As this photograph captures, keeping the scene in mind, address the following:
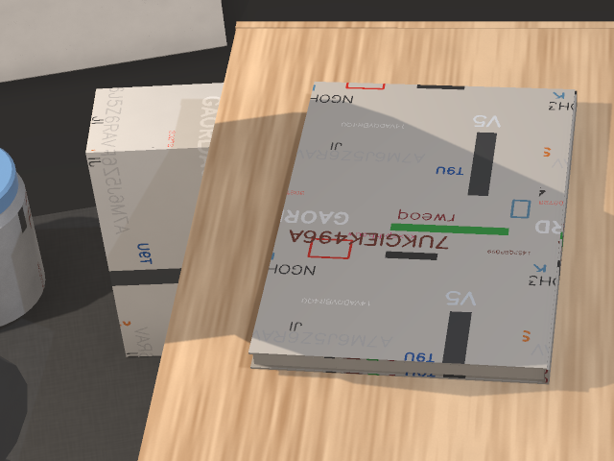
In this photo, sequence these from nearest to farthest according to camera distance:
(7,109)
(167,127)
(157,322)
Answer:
1. (167,127)
2. (157,322)
3. (7,109)

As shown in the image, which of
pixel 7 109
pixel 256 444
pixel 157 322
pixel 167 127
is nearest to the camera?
pixel 256 444

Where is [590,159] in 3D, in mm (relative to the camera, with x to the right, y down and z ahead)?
(145, -36, 1098)

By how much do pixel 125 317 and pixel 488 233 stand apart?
36.6 cm

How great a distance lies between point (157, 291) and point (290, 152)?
0.782 feet

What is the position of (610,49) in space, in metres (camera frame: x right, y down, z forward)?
(0.165, -0.098, 1.164)

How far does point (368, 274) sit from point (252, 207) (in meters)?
0.089

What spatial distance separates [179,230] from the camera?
4.255ft

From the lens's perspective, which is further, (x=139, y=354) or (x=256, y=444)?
(x=139, y=354)

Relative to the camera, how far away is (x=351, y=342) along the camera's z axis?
0.999m

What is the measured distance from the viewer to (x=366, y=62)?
1174mm

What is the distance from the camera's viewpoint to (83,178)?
8.336 feet

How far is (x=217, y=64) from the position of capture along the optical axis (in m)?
2.684

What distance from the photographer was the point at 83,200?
8.238 feet

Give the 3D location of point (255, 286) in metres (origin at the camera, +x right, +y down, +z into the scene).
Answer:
(-0.025, 0.027, 1.048)

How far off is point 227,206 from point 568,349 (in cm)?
20.0

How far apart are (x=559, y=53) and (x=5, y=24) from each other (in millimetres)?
1560

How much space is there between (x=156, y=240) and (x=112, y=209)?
3.5 centimetres

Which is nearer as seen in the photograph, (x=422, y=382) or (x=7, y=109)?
(x=422, y=382)

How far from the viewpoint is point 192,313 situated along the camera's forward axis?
1.038m

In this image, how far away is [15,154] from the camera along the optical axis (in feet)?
8.482

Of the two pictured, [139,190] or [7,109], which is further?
[7,109]

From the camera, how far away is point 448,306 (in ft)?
3.318
